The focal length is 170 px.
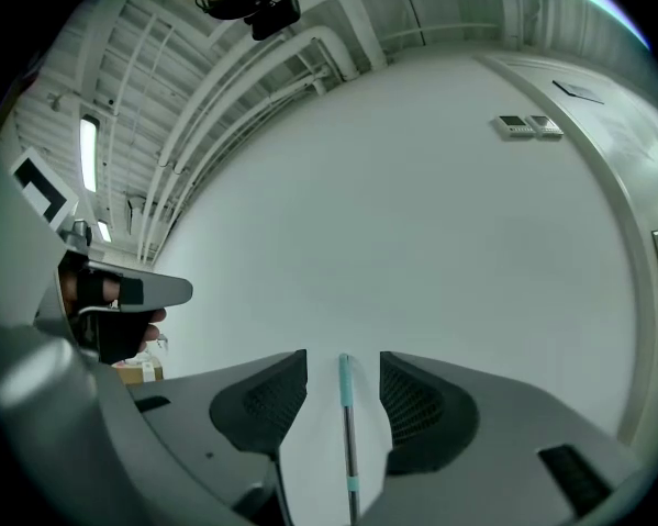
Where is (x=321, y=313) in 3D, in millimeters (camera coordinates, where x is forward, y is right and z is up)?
(355, -17, -111)

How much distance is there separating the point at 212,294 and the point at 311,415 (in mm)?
647

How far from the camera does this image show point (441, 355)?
0.219 metres

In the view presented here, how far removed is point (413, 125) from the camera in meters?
0.372

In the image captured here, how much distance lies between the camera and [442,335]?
229 millimetres

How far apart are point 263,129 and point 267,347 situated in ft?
4.745

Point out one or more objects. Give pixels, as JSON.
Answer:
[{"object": "mop handle", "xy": [346, 438]}]

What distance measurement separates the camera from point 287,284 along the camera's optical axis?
1.406 ft

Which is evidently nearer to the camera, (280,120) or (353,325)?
(353,325)

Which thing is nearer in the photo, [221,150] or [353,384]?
[353,384]

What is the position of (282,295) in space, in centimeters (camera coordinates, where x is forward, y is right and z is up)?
(42.8, -12.3, -8.7)

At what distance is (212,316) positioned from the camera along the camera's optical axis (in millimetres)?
621

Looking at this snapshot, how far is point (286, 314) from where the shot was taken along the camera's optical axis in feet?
1.328

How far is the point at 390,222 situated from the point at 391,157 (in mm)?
200

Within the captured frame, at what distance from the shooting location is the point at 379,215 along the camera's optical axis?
1.146ft

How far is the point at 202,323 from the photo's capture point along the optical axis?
0.667 m

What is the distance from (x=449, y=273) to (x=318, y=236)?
0.306 m

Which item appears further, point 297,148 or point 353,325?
point 297,148
